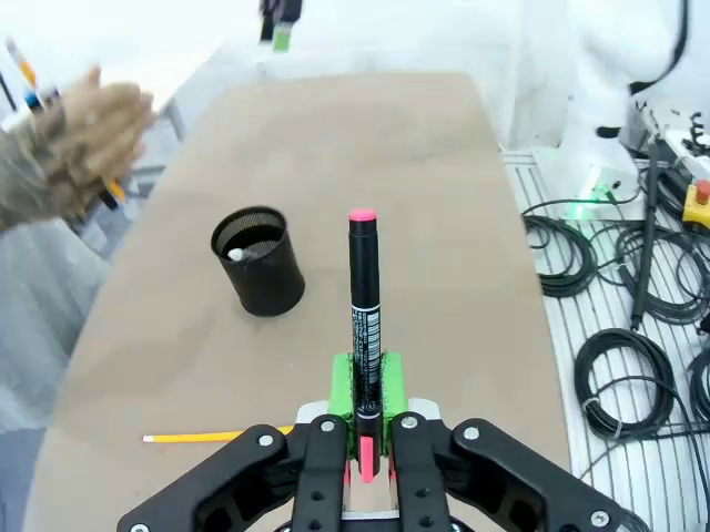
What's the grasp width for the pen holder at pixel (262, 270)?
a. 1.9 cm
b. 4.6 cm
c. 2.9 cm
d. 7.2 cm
d

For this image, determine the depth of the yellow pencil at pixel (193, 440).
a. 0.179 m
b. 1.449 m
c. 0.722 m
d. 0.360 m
d

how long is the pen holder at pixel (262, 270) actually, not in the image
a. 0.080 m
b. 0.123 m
b

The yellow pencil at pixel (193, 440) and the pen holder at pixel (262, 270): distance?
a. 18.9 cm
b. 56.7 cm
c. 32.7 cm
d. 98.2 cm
a

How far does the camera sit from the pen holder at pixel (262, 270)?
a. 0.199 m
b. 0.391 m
b

